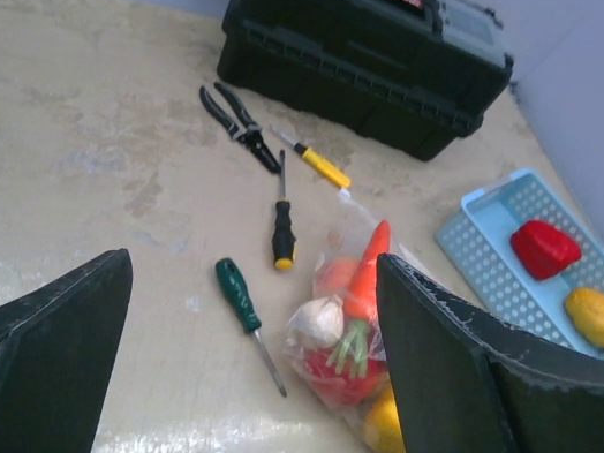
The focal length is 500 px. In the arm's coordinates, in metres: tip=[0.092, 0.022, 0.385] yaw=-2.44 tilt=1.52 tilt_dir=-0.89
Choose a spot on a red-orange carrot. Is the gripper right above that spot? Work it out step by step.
Red-orange carrot: pixel (361, 302)
Going straight down, the gripper lands: below the picture
Offset right in the picture ≈ 0.205 m
Offset up in the picture ≈ 0.142 m
Picture right, in the arm's axes = (cos(yaw), sin(yaw)) = (cos(-2.44), sin(-2.44)) = (-0.764, -0.645)
Picture up, in the arm's axes = (-sin(yaw), cos(yaw)) = (0.645, -0.764)
Move = offset right · picture right + offset up · picture up = 0.205 · (-0.764, -0.645) + 0.142 · (0.645, -0.764) = (-0.065, -0.241) m
New position = tip + move = (0.092, 0.022) + (-0.065, -0.241) = (0.027, -0.219) m
Length of the move = √((-0.065)² + (-0.241)²) = 0.250 m
Lined up (within 0.02 m)? 0.250 ≥ 0.02, so no
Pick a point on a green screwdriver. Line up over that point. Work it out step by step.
Green screwdriver: pixel (228, 273)
Going straight down, the gripper lands: below the picture
Offset right in the picture ≈ 0.087 m
Offset up in the picture ≈ 0.191 m
Picture right, in the arm's axes = (cos(yaw), sin(yaw)) = (cos(-2.44), sin(-2.44)) = (-0.764, -0.645)
Picture up, in the arm's axes = (-sin(yaw), cos(yaw)) = (0.645, -0.764)
Move = offset right · picture right + offset up · picture up = 0.087 · (-0.764, -0.645) + 0.191 · (0.645, -0.764) = (0.057, -0.202) m
New position = tip + move = (0.092, 0.022) + (0.057, -0.202) = (0.149, -0.180) m
Length of the move = √(0.057² + (-0.202)²) = 0.210 m
Lined up to begin with (within 0.02 m)? 0.210 ≥ 0.02, so no
